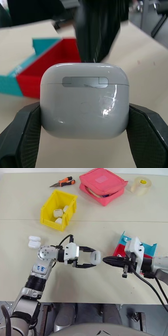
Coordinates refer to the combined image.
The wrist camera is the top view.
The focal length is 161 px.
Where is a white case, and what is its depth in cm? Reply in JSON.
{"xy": [84, 101], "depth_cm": 8.7}
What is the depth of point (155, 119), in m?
0.071
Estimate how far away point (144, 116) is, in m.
0.076
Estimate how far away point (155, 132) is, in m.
0.064
